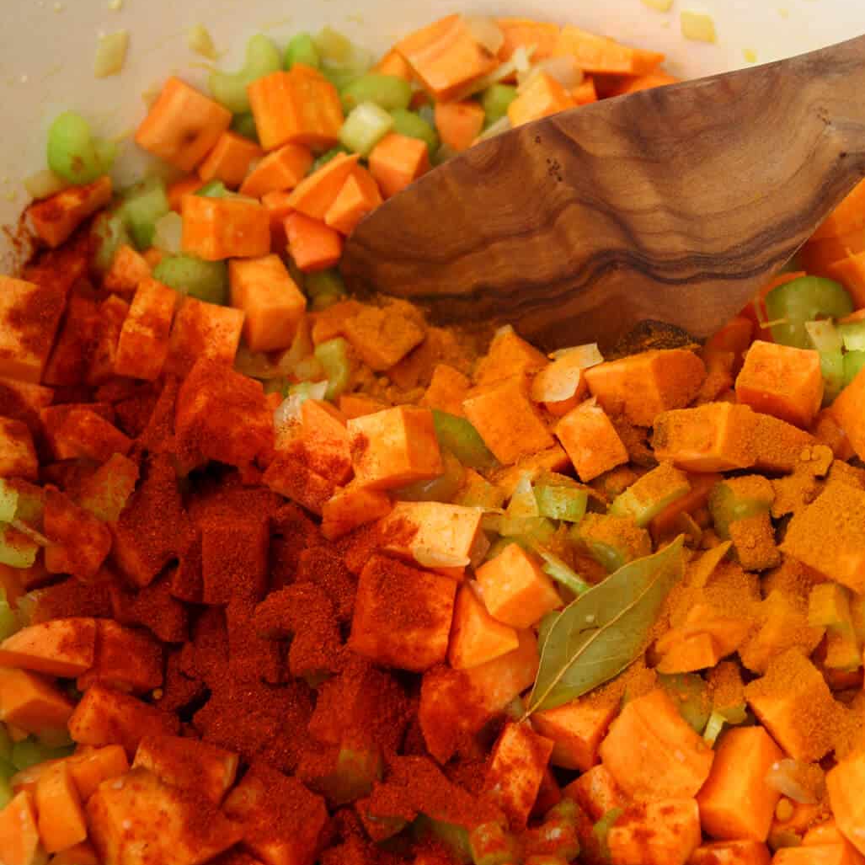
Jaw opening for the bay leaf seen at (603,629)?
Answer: about 1.9 cm
